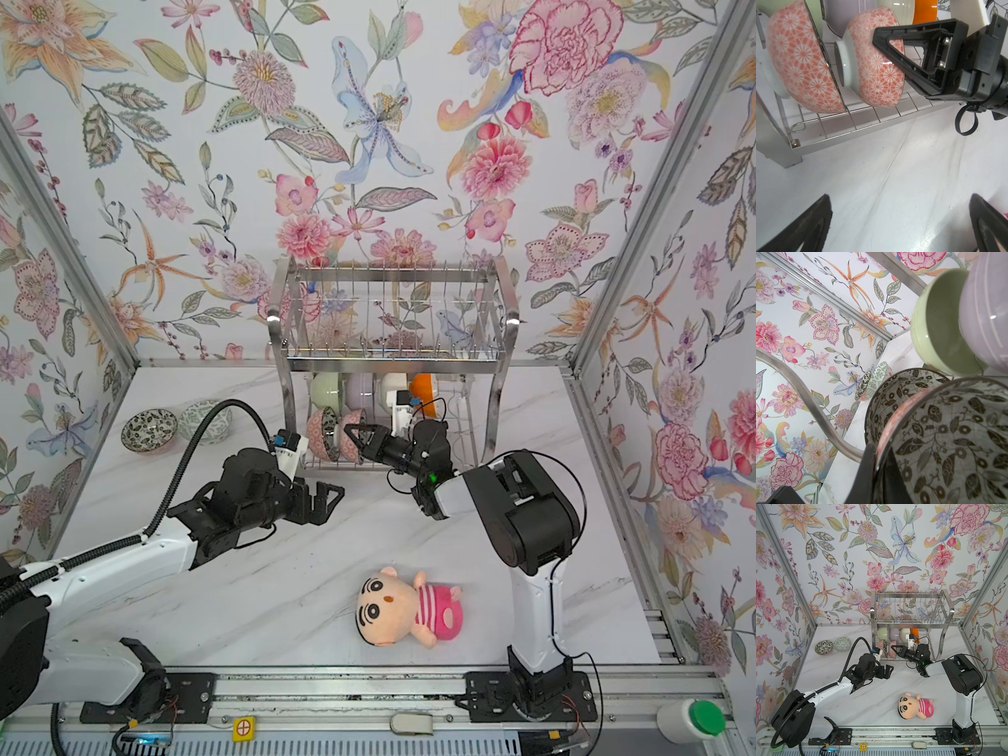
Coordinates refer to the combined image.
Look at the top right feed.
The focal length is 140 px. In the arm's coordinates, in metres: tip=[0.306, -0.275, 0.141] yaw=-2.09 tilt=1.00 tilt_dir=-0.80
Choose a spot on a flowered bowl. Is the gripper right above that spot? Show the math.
Flowered bowl: at (875, 71)
Spot straight below the gripper: (862, 203)
Offset right in the picture ≈ -0.020 m (measured in the arm's xy plane; from this camera angle, the point appears right of the landing spot)
Offset up in the picture ≈ 0.115 m
Picture right, in the arm's axes = (cos(yaw), sin(yaw)) = (cos(-2.09), sin(-2.09)) = (-0.496, -0.868)
Picture up, in the arm's axes = (-sin(yaw), cos(yaw)) = (0.868, -0.496)
Move = offset right × picture right + offset up × picture up = -0.020 × (-0.496, -0.868) + 0.115 × (0.868, -0.496) = (0.110, -0.040) m
New position = tip + move = (0.306, -0.275) + (0.110, -0.040) = (0.416, -0.315) m
Distance to move = √(0.110² + (-0.040)²) = 0.117 m
Lined up (within 0.02 m)? 0.117 ≥ 0.02, so no
